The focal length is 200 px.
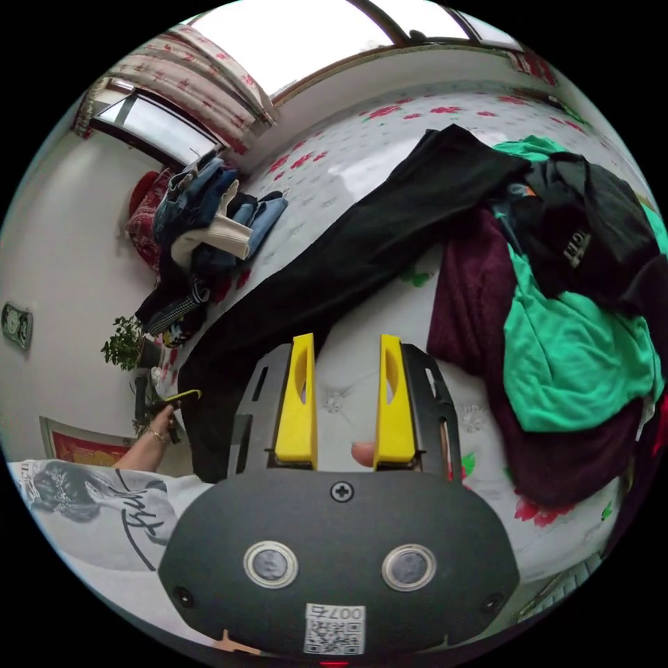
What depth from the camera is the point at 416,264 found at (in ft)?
1.03

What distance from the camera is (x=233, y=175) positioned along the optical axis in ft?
1.60

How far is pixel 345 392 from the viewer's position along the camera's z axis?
0.32 metres

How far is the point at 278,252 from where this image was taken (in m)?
0.57

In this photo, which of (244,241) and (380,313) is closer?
(380,313)

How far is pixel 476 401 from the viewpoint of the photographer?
0.21 meters

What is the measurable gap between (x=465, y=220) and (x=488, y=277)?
0.13 m

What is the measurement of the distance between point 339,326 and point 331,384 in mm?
106

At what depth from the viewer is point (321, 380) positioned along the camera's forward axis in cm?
34.5

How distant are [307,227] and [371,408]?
52.7 centimetres

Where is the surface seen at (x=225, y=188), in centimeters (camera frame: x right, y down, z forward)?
(-37.7, -51.9, 48.8)

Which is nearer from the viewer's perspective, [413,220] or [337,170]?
[413,220]

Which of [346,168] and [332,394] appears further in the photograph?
[346,168]

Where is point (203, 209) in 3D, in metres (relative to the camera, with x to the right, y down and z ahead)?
(-0.403, -0.398, 0.437)

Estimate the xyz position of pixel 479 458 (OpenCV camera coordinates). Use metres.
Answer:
(0.190, 0.156, 0.191)

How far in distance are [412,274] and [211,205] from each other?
62.3 centimetres

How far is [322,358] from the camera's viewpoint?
1.181ft

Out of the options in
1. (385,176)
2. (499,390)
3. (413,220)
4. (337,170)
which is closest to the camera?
(499,390)

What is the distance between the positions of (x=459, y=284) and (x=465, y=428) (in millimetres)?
198

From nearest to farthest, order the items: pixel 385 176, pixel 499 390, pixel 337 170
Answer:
1. pixel 499 390
2. pixel 385 176
3. pixel 337 170

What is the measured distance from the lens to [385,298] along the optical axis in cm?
32.9

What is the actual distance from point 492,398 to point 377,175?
618 mm

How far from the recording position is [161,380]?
1.02 meters
